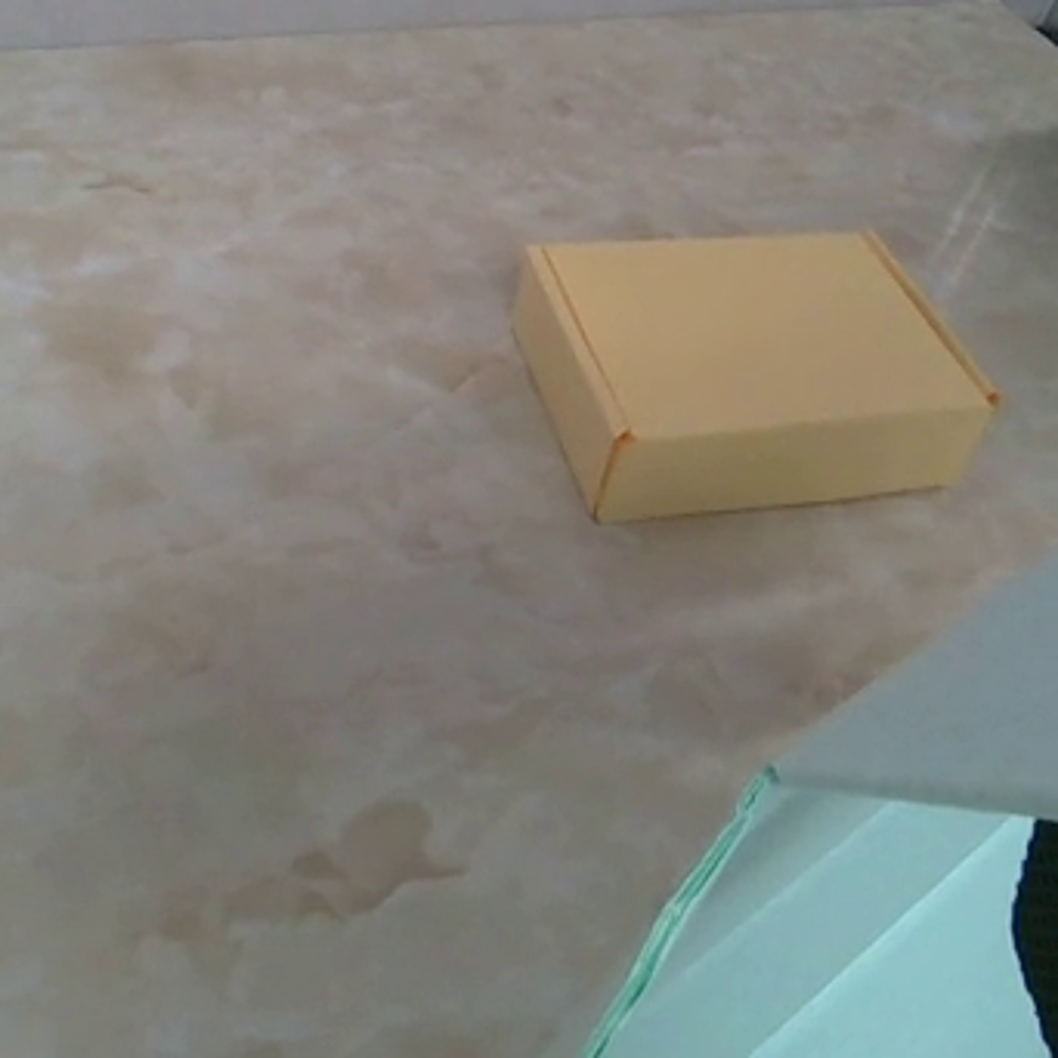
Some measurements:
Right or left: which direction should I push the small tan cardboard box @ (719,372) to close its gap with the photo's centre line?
left
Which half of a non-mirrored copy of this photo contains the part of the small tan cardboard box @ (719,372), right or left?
right
